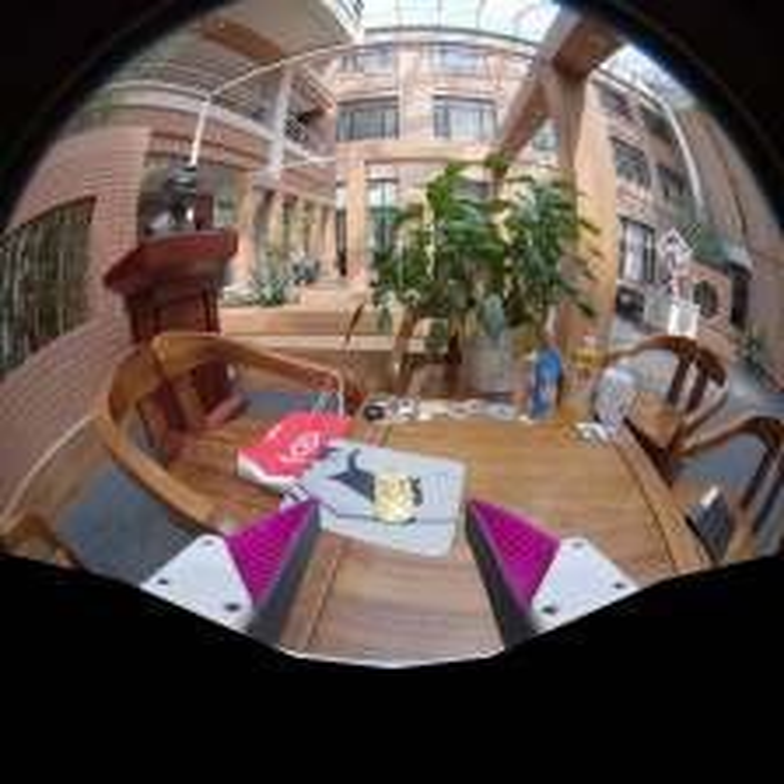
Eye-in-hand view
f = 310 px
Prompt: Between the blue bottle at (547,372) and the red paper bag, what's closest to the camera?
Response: blue bottle

